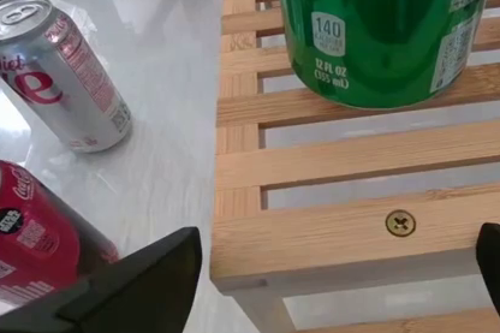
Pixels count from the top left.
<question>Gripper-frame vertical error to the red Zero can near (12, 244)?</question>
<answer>The up/down move of the end effector in its own frame that lines it up with the red Zero can near (12, 244) is 4.2 cm down.</answer>
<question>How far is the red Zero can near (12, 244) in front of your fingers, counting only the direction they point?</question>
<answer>The red Zero can near (12, 244) is 7.8 cm ahead.</answer>
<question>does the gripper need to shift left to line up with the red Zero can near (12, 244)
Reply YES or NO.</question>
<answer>YES</answer>
